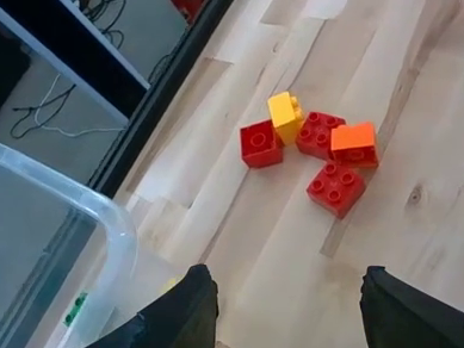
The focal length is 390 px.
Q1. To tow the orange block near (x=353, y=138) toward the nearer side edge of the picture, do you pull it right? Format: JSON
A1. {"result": "yes"}

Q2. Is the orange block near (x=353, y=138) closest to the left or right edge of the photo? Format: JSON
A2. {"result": "right"}

